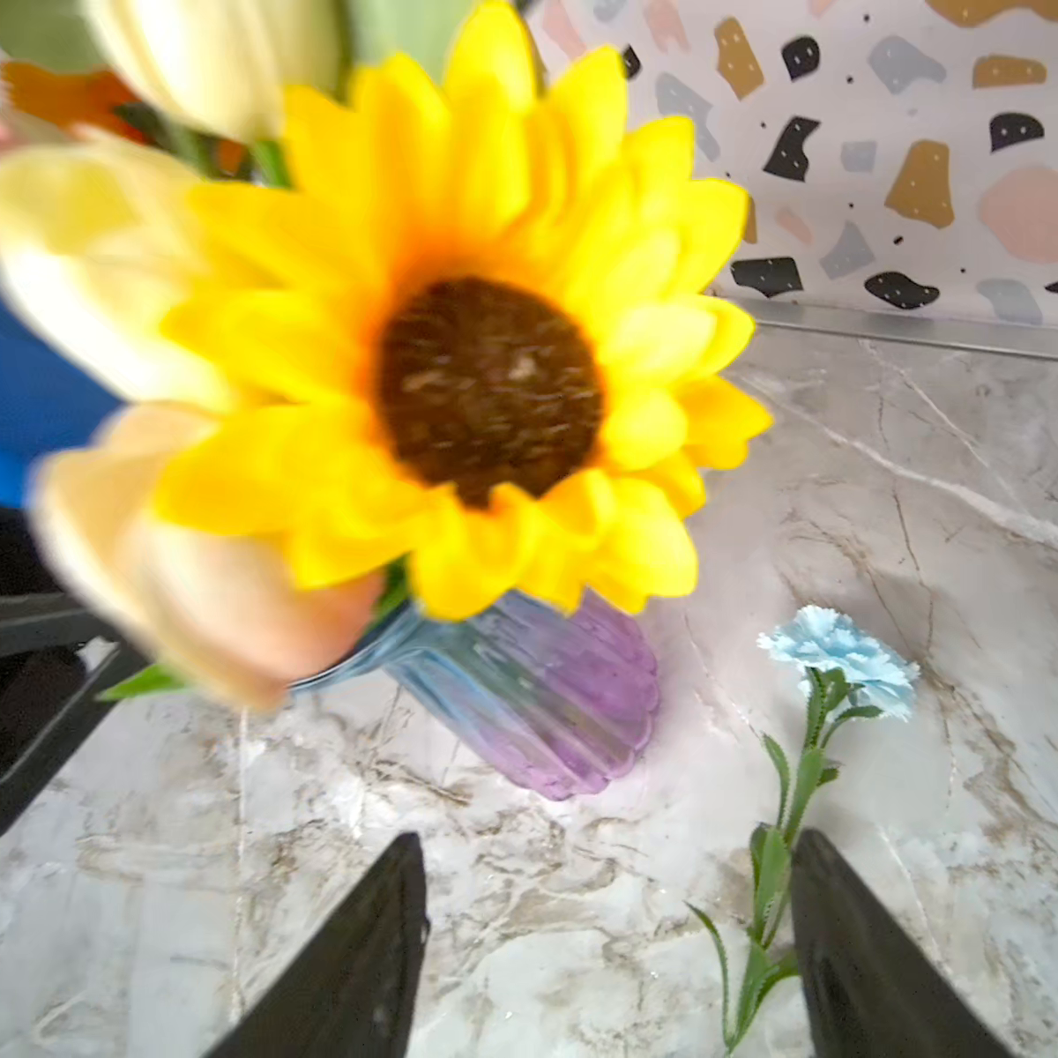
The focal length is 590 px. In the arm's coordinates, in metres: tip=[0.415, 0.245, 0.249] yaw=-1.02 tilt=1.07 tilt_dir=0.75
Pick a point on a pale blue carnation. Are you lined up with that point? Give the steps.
Pale blue carnation: at (841, 650)
Spot straight below the gripper: (781, 909)
Gap right in the picture ~ 0.047 m
Gap up in the picture ~ 0.094 m
Picture right, in the arm's axes = (cos(yaw), sin(yaw)) = (cos(-1.02), sin(-1.02)) = (0.523, -0.852)
Picture up, in the arm's axes = (-sin(yaw), cos(yaw)) = (0.852, 0.523)
Move = gap right * picture right + gap up * picture up = 0.047 * (0.523, -0.852) + 0.094 * (0.852, 0.523) = (0.105, 0.009) m
Target = tip + move = (0.415, 0.245) + (0.105, 0.009) = (0.520, 0.254) m
Length of the move = sqrt(0.105**2 + 0.009**2) = 0.105 m
Lined up (within 0.02 m)? 0.105 >= 0.02, so no
